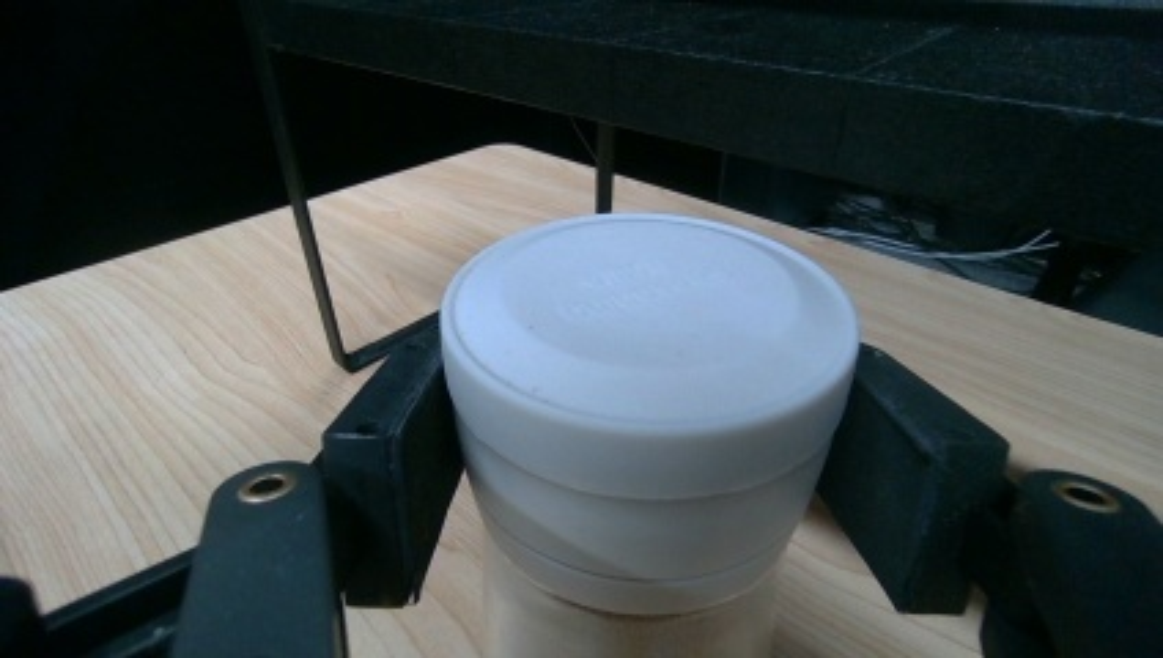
Q1. will need to grip the white lid at (651, 335), how wide is it
I need it in m.
A1. approximately 0.052 meters

Q2. Give me the range from the camera to the wood grain at (171, 379). I need it in m.
A2. approximately 0.300 meters

Q3. Tell me the distance from the viewpoint to the white lid at (651, 335). I need it in m.
A3. approximately 0.076 meters

Q4. Say how far the white lid at (651, 335) is from the wood grain at (171, 379). I need it in m.
A4. approximately 0.312 meters

